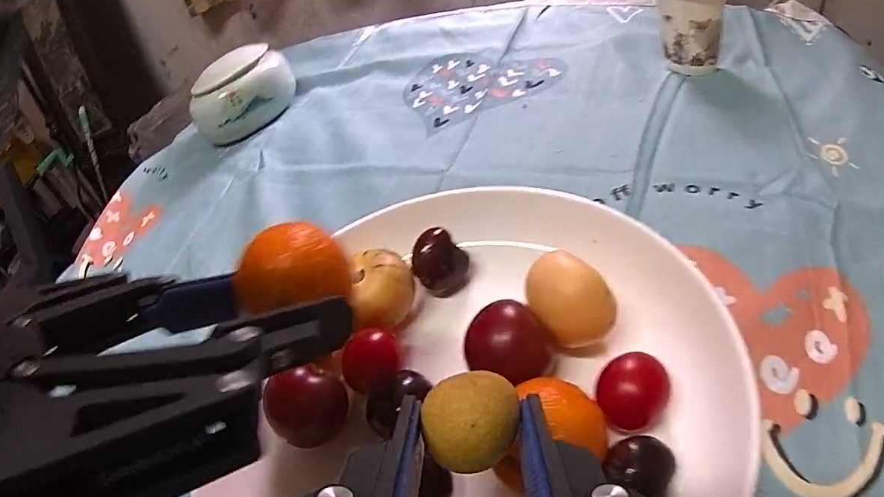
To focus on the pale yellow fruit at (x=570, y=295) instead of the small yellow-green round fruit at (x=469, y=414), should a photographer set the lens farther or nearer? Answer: Farther
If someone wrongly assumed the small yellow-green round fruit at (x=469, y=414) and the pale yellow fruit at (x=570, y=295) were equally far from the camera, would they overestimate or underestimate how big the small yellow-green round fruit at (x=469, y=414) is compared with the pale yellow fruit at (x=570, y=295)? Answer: Overestimate
